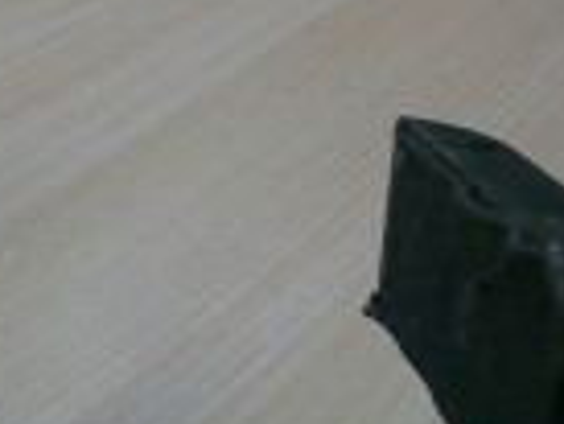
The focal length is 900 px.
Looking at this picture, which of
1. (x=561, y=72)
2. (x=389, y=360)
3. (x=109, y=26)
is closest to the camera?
(x=389, y=360)

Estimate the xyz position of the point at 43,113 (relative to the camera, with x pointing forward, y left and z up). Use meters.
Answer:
(0.185, 0.051, 0.021)

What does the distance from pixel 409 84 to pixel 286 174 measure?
46mm

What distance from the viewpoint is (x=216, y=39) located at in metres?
0.214

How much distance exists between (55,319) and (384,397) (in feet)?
0.188

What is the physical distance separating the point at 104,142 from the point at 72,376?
55 millimetres

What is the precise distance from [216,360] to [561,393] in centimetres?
8.7

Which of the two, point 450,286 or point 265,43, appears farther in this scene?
point 265,43

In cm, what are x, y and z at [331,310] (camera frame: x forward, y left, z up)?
(17.1, -0.8, -1.8)

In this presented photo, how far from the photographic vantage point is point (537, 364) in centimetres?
8.1

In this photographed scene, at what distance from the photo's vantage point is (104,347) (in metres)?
0.153

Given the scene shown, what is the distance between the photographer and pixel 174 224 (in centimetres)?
17.4

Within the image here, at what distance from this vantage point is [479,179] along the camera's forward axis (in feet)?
0.302

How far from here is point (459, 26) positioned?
0.238 meters

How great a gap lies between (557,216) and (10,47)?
14.5 centimetres

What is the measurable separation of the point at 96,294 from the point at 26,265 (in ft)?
0.046

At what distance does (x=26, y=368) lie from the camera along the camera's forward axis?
0.147 m

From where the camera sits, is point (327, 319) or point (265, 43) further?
point (265, 43)

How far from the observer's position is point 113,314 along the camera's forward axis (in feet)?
0.517

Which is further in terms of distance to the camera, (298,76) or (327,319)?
(298,76)

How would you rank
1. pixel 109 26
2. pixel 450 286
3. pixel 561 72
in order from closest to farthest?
pixel 450 286
pixel 109 26
pixel 561 72

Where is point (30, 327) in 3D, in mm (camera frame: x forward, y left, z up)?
(152, 43, -20)

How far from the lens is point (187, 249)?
0.562ft
